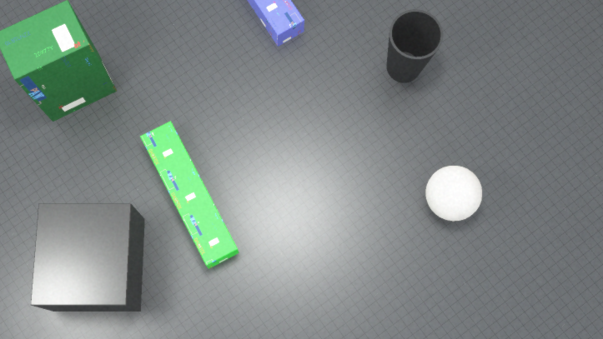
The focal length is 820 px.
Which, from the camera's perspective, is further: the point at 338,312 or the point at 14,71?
the point at 338,312

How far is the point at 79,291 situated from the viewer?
0.925m

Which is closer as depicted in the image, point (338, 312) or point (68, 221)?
point (68, 221)

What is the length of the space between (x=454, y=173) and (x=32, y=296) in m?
0.518

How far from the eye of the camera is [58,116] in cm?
106.8

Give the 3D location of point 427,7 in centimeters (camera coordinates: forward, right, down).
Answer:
(112.8, 17.3, -22.4)

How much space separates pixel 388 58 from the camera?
1061mm

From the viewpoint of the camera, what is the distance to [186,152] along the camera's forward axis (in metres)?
1.033

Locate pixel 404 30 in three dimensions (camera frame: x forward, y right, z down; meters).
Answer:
(1.049, 0.132, -0.178)

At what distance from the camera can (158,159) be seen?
1030 mm

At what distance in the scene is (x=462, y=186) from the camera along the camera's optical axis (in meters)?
0.995

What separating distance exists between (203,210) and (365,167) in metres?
0.220

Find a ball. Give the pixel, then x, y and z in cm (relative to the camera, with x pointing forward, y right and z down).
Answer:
(454,192), at (99.4, 18.5, 2.8)

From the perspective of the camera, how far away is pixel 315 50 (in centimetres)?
110.9

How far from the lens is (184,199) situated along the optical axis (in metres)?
1.019

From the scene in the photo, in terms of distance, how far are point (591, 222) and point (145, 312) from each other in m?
0.579

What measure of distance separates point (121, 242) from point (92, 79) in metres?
0.220

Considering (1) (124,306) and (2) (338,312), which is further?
(2) (338,312)

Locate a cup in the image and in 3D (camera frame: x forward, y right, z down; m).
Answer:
(413, 42), at (1.077, 0.147, -0.168)

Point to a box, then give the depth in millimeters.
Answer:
[55, 61], 929 millimeters
